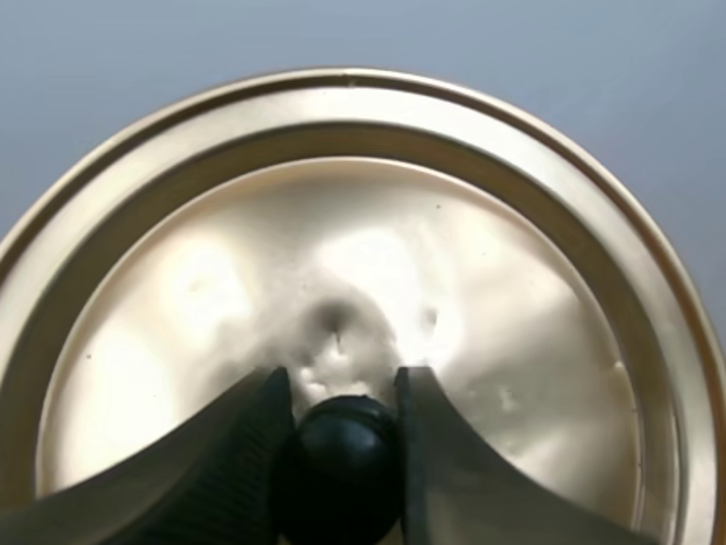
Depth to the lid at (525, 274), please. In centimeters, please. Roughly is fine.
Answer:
about 15 centimeters
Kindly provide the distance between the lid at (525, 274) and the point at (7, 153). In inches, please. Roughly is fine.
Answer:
about 11 inches
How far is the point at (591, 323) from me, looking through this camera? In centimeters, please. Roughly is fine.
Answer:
about 14 centimeters
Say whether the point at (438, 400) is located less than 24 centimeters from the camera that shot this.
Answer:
yes
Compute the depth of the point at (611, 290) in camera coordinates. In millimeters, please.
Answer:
about 142 millimeters
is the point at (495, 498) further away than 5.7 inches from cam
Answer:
no
